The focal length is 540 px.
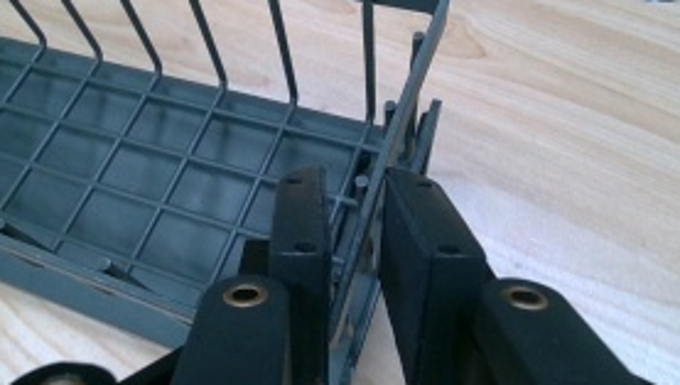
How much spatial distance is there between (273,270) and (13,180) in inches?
7.02

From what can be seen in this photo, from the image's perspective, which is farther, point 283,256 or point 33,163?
point 33,163

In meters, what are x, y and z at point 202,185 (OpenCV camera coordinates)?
(-0.053, -0.003, 0.202)

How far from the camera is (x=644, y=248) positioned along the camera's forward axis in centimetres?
19.8

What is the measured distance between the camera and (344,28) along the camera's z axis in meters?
0.259

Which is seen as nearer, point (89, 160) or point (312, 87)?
point (89, 160)

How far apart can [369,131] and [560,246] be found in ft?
0.271

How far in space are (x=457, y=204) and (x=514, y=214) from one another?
0.069 ft

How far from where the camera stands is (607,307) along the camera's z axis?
0.620ft

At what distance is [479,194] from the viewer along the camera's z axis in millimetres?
212

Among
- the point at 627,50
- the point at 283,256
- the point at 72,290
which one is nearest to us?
the point at 283,256

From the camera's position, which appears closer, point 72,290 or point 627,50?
point 72,290

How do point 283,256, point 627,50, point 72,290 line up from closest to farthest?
point 283,256 → point 72,290 → point 627,50

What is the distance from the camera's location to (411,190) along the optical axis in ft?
0.314

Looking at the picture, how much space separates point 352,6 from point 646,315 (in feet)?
0.606

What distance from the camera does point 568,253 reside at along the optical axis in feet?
0.652

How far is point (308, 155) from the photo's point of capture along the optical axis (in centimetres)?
20.4

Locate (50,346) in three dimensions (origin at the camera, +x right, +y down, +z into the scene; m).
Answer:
(-0.109, 0.059, 0.195)

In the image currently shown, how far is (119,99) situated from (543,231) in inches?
7.04

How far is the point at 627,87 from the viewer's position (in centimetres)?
23.2

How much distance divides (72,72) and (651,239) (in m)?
0.239

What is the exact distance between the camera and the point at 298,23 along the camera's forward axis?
0.263 metres

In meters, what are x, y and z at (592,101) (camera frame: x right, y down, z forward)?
(0.106, -0.038, 0.229)
